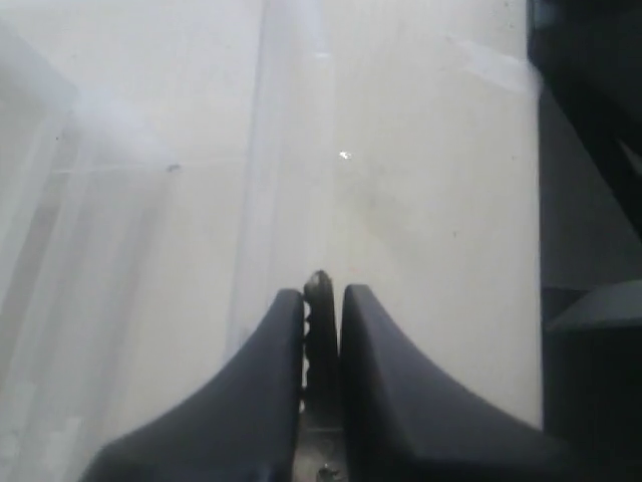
Is the spot at (115, 212) farther from the camera than the spot at (551, 302), or is it the other way around? Reply in plain English.
That would be the spot at (115, 212).

Is the spot at (167, 404) farther from the camera than the spot at (375, 71), or is it the other way around? Reply in plain English.
That would be the spot at (375, 71).

Please report the distance between the lens and the spot at (452, 97). Reply in plain English.
It's about 11.8 in away.

How far is the spot at (513, 85) from where the picture was taken? Reply in plain English.
Around 11.6 in.

does the camera sit more than 9 in from the spot at (364, 227)
(yes/no)
yes

